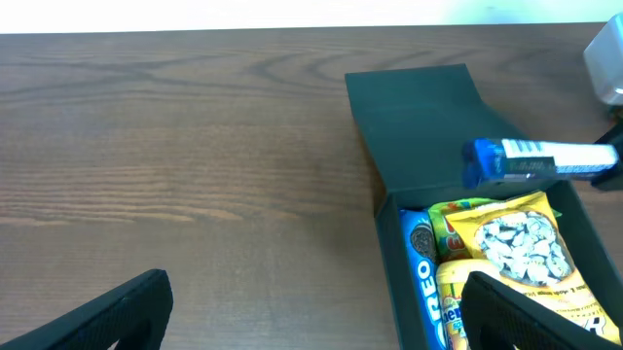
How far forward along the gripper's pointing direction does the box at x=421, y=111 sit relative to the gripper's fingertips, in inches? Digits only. 15.4
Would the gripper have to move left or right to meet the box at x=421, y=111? right
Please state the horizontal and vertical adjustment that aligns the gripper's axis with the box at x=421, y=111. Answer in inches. right: 6.3; down: 1.9
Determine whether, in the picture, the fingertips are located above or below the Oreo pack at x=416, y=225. below
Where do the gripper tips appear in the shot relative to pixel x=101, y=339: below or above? above
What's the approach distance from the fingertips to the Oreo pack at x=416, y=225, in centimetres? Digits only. 21.7
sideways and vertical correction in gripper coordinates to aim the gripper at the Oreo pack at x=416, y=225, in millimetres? right: 113; down: 129
